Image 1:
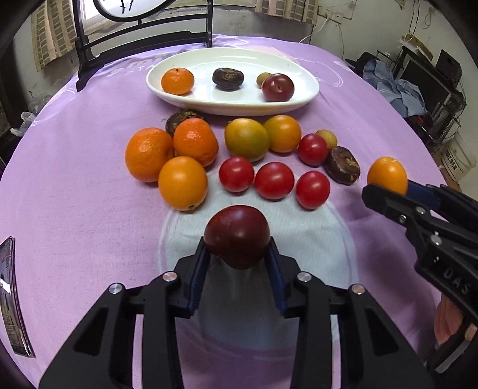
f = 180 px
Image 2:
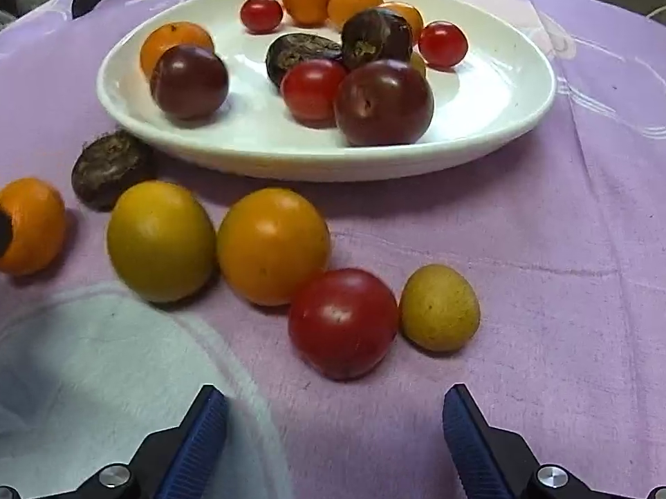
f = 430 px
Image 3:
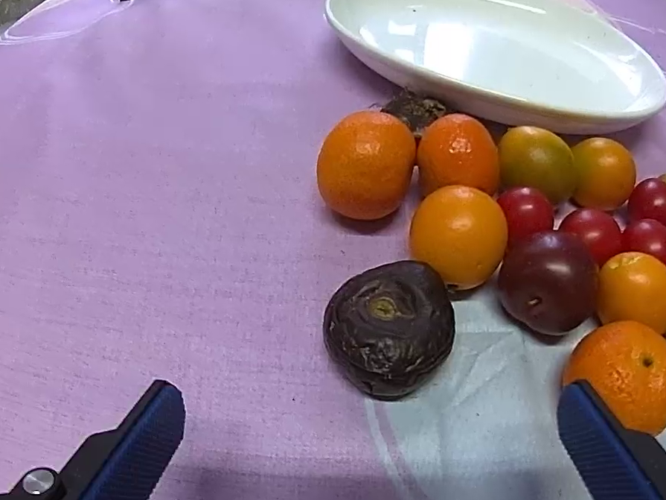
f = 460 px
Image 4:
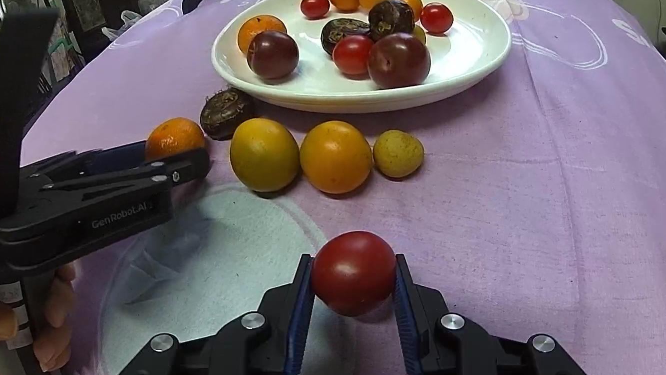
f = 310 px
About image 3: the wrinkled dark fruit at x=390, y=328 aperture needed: 4.4 cm
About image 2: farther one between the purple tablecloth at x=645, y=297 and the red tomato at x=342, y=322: the purple tablecloth
